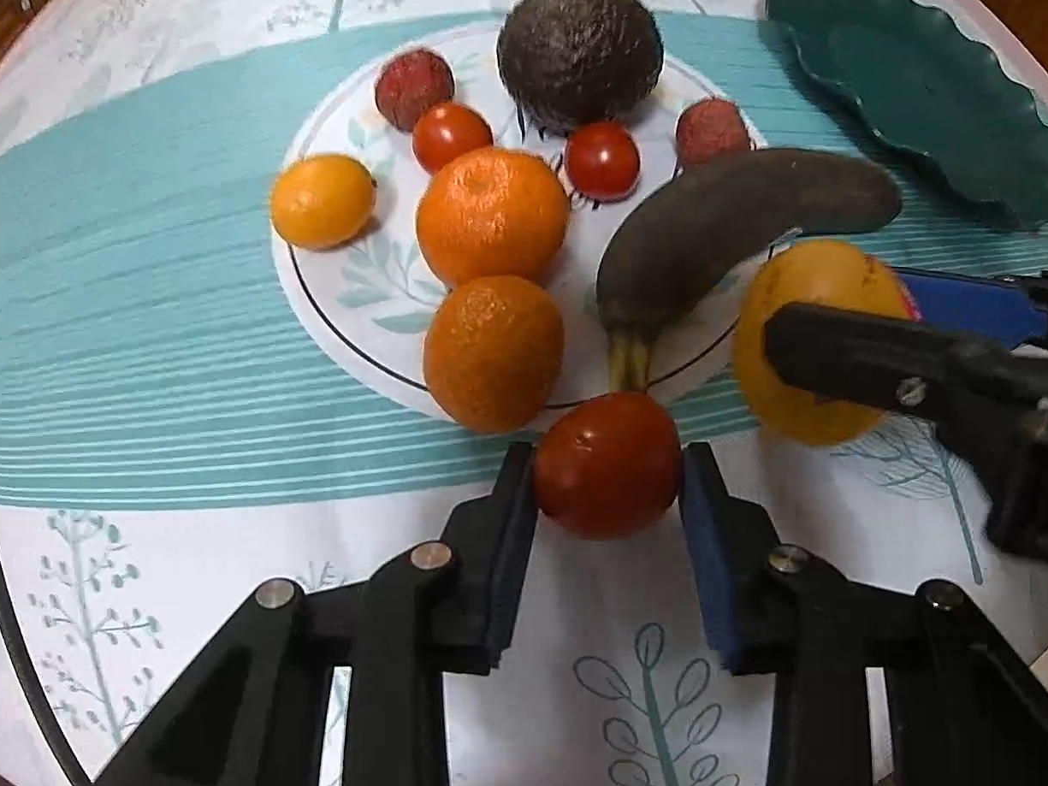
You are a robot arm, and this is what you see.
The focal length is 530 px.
A rope from the camera is just long enough to reach the dark banana. Would it reach the red tomato near x=606, y=463 too?
Answer:
yes
To drag the dark banana toward the centre of the photo, which way should it be pulled, right or left?
Answer:
left
Would panning the wrist camera slightly right bring the dark banana nearer the image centre?
Answer:
yes
